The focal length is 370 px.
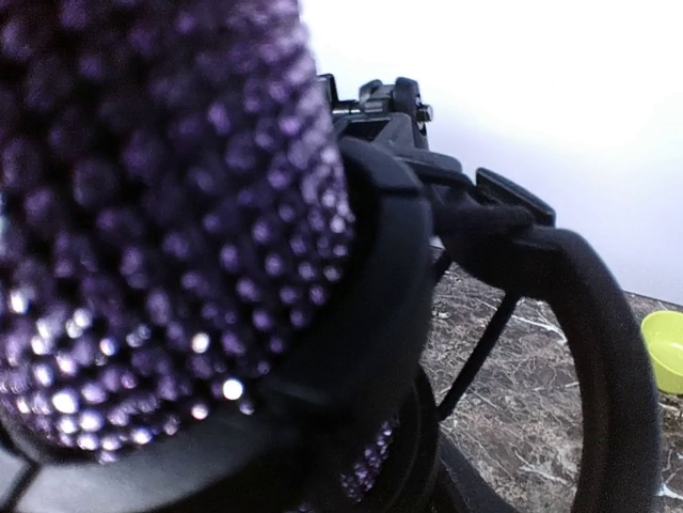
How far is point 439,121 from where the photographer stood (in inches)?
22.26

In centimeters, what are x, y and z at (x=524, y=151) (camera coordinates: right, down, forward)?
(29.6, -16.3, 49.3)

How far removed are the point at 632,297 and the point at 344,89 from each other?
2.039 ft

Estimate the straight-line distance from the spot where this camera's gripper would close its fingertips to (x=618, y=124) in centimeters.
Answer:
54.4

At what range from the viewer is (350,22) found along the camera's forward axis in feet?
1.879

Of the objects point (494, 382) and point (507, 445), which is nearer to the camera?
point (507, 445)

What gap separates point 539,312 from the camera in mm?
442

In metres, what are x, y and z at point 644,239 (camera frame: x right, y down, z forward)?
(0.471, -0.026, 0.411)

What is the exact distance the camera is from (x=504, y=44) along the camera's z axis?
0.434 m

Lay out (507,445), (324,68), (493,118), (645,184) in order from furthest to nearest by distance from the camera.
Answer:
1. (324,68)
2. (493,118)
3. (645,184)
4. (507,445)

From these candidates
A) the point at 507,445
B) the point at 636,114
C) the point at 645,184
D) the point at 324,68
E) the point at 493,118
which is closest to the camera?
the point at 507,445

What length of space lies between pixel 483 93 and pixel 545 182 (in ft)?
0.547

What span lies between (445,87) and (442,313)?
35.6 cm

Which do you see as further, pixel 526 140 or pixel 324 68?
pixel 324 68

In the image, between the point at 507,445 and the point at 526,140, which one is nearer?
the point at 507,445

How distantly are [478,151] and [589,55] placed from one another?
0.790 ft

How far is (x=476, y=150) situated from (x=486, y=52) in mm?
160

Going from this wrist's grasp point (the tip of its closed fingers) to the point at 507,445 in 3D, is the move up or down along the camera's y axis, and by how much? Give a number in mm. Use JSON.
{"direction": "down", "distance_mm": 126}

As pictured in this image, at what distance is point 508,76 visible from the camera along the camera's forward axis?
456 millimetres

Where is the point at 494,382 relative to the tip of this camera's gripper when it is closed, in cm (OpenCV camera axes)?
(17.9, 8.5, 26.7)

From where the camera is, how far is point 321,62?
0.655m

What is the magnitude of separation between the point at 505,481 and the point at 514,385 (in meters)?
0.120

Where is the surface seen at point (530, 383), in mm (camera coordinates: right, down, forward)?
(220, 138, 347)

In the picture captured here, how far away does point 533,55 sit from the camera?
415 mm

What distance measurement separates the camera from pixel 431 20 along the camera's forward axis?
48.4 cm

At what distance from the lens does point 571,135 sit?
1.418ft
